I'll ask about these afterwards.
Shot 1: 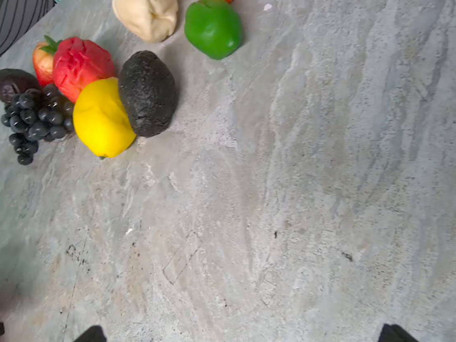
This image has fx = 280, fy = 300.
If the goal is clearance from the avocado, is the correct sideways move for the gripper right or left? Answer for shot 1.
right
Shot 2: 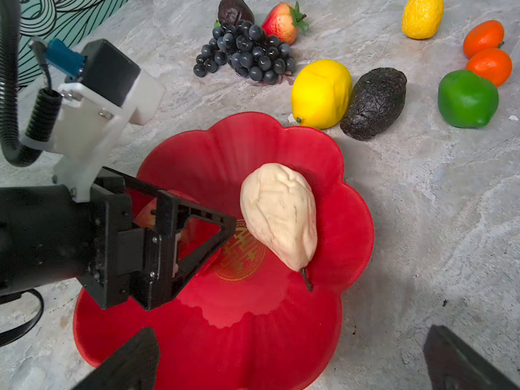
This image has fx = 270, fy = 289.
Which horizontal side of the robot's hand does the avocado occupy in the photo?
right
